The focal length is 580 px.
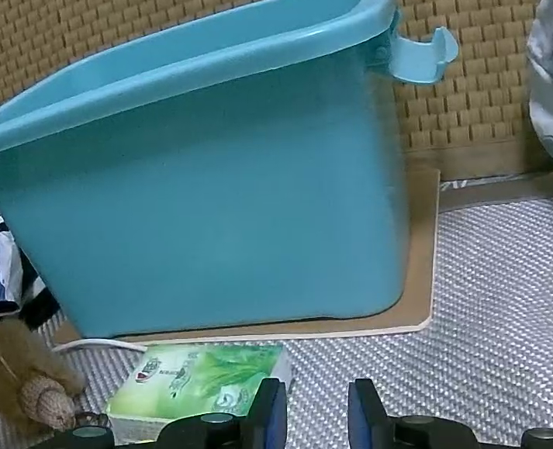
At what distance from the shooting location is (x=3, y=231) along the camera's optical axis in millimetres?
469

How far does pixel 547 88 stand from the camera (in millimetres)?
318

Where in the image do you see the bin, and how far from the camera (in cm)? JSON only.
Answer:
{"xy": [207, 191], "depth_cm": 27.6}

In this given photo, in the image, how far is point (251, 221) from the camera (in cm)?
28.2

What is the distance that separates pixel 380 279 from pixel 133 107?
14.8cm

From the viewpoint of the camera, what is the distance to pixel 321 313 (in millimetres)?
307

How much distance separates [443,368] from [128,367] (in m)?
0.181

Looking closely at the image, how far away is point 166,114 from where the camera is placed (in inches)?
10.00

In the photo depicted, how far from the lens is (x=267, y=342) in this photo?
0.308 m

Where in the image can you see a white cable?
(124, 344)

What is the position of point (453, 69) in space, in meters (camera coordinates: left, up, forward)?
(-0.129, 0.117, 0.405)

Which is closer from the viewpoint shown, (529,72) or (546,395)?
(546,395)

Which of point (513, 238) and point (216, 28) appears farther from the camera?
point (216, 28)

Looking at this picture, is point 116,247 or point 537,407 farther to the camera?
point 116,247

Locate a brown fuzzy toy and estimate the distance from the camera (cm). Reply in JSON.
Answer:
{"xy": [25, 378], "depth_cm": 28.0}

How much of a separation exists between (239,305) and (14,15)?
0.400 m

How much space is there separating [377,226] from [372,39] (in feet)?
0.296

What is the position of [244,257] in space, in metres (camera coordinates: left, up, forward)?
(0.016, -0.017, 0.295)

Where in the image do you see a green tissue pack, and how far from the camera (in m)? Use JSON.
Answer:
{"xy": [199, 381], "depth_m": 0.252}

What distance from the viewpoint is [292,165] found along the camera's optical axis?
0.260 meters

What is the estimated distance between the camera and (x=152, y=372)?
0.264 metres
